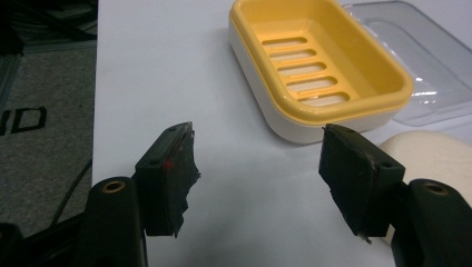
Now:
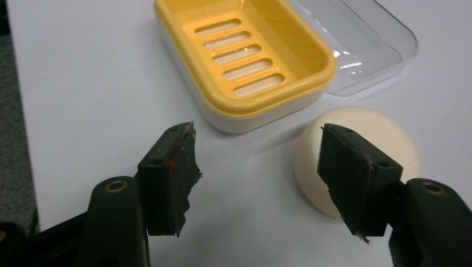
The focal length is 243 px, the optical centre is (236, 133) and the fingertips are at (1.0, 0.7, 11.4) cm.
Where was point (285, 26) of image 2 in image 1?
[355, 46]
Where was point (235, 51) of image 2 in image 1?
[299, 66]
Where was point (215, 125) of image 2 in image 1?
[276, 131]
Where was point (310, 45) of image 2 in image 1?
[382, 65]
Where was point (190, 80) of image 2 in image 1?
[258, 83]
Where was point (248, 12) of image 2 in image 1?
[315, 32]
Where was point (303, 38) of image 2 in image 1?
[375, 58]
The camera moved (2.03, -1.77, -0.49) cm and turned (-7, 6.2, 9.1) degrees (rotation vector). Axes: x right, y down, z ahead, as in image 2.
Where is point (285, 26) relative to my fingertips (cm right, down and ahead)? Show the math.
Same point in image 1: (355, 46)
Lens distortion: small
With the camera's turn undone = (355, 46) rotated by (7, -6.2, -9.1) degrees = (312, -1)
Disparity in x = 312 - 285 = 27 px
Pixels from centre = 312 - 236 = 76 px
Depth = (focal length * move right - pixels from centre * move ahead) / disparity = (243 * 2.03 - 76 * (-0.49)) / 27 = (493.29 - (-37.24)) / 27 = 530.53 / 27 = 19.6 cm
Right of the camera: about 4.0 cm
Down from the camera: about -8.8 cm
From the fingertips = (right, down, depth) - fingertips = (4.0, -8.8, 19.6) - (1.0, 0.7, 11.4) = (3.0, -9.5, 8.2) cm
Between the fingers? no
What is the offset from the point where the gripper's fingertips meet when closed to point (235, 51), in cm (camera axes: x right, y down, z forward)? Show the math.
Same point in image 1: (299, 66)
Lens distortion: small
With the camera's turn undone = (299, 66) rotated by (7, -6.2, -9.1) degrees = (260, 27)
Disparity in x = 260 - 235 = 25 px
Pixels from centre = 260 - 236 = 24 px
Depth = (focal length * move right - pixels from centre * move ahead) / disparity = (243 * 2.03 - 24 * (-0.49)) / 25 = (493.29 - (-11.76)) / 25 = 505.05 / 25 = 20.2 cm
Right of the camera = (x - centre x) * depth / focal length = (235 - 236) * 20.2 / 243 = -0.1 cm
Down from the camera = (y - centre y) * depth / focal length = (51 - 133) * 20.2 / 243 = -6.8 cm
From the fingertips = (right, down, depth) - fingertips = (-0.1, -6.8, 20.2) - (1.0, 0.7, 11.4) = (-1.1, -7.5, 8.8) cm
Between the fingers? no
